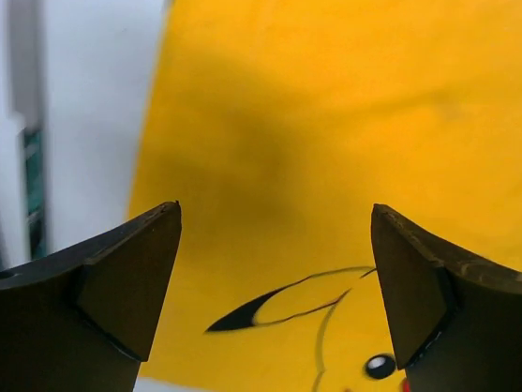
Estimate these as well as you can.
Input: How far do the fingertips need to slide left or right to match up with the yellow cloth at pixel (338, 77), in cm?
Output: 3.6 cm right
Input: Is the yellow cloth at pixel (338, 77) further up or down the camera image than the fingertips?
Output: Up
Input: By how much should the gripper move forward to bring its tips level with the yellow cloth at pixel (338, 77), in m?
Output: Around 0.107 m
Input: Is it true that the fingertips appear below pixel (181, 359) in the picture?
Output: No
